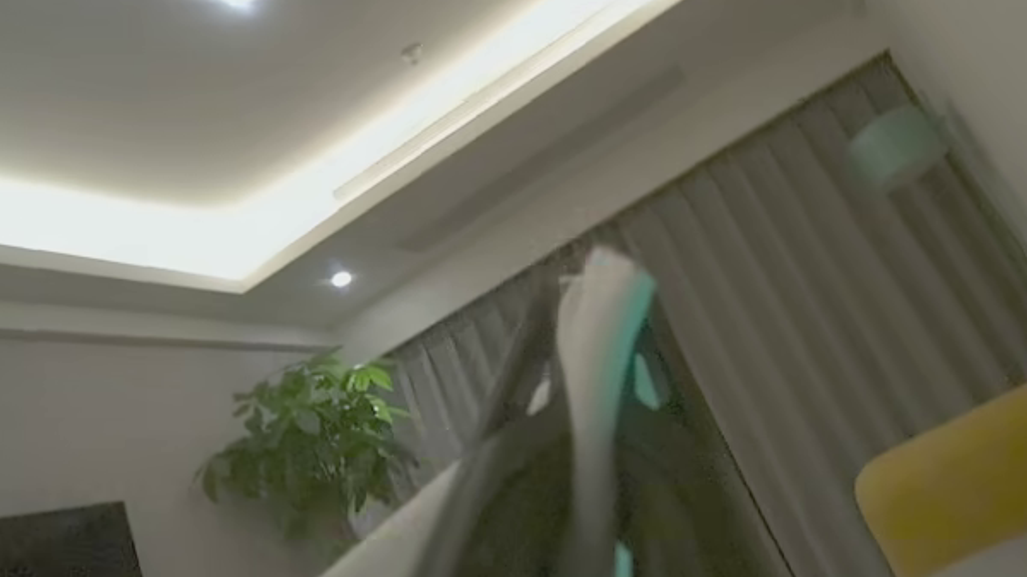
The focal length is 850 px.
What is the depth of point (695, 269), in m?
3.52
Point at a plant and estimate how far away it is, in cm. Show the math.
Pixel: (315, 463)
Opposite edges: (280, 521), (353, 365)
Size in the image = √((353 - 280)² + (521 - 365)²) = 172 px
True size ≈ 62.9 cm
Depth = focal length × true size / size in the image = 850 × 62.9 / 172 = 310.8 cm
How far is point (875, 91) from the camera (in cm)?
342.3
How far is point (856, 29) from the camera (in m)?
3.44
